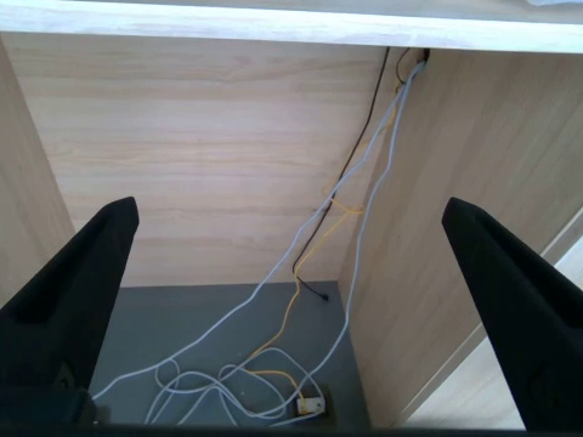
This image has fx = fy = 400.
the surface at (459,18) vs the surface at (123,392) closest	surface at (459,18)
d(the surface at (123,392), the surface at (262,282)) (cm)	46.0
real distance the surface at (96,389) to the surface at (355,342) (cm)	66.4
sensor-to-surface at (355,342) distance (cm)	106.7
nearer of the surface at (96,389) and the surface at (262,282)	surface at (96,389)
the surface at (355,401) z-depth (cm)	99.6
